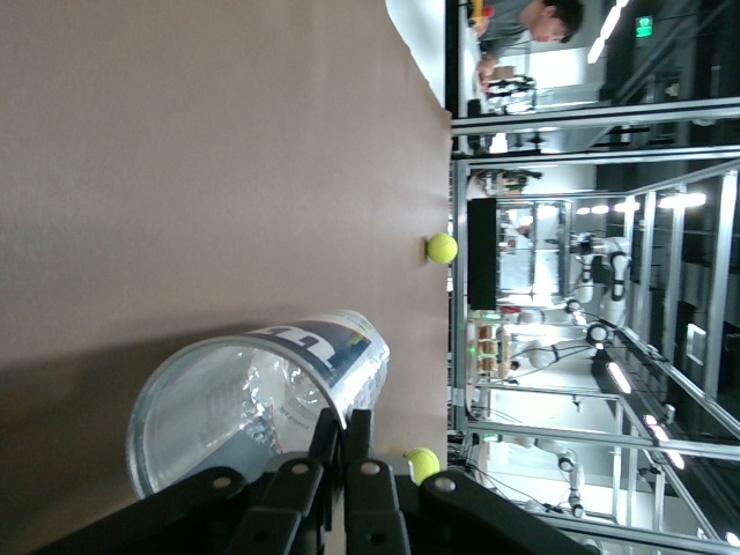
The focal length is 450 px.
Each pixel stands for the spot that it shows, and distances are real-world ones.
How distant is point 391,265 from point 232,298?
0.426 metres

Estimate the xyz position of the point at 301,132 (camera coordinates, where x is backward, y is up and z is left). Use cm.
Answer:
(-39.0, 13.1, 6.3)

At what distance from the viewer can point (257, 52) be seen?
1.050 feet

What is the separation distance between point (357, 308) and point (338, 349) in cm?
35.3

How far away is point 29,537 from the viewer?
172mm

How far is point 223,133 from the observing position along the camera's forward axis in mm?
284

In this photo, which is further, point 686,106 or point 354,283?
point 686,106

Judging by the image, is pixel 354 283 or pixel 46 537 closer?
pixel 46 537

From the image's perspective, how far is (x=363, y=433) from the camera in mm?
143

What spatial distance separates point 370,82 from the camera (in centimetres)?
58.2

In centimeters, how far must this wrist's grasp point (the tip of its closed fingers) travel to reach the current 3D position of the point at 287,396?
9.5

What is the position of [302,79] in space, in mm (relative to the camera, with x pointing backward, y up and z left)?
(-391, 178, 63)

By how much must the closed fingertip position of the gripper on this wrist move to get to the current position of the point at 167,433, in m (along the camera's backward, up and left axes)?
(-0.012, 0.003, 0.071)

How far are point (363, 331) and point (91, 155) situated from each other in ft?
0.516

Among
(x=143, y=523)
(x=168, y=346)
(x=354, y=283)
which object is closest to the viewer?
(x=143, y=523)

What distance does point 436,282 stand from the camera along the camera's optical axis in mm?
1145

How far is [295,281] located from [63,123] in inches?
8.74

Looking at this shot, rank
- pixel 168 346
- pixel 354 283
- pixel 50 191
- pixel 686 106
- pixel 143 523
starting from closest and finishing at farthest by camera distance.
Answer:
1. pixel 143 523
2. pixel 50 191
3. pixel 168 346
4. pixel 354 283
5. pixel 686 106

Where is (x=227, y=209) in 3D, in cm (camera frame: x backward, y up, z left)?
(-29.0, 4.7, 9.5)

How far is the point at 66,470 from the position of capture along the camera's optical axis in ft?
0.609

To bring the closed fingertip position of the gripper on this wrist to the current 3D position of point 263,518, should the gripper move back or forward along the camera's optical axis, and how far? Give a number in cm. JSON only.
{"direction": "back", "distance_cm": 7.0}

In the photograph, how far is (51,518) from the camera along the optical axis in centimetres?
18.0

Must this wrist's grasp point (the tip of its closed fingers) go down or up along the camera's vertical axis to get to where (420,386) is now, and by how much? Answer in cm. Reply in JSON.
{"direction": "down", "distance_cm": 15.9}

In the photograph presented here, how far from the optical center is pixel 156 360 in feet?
0.766

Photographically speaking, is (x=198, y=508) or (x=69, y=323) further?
(x=69, y=323)

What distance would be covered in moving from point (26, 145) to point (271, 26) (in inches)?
9.04

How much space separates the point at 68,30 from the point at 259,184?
0.153 metres
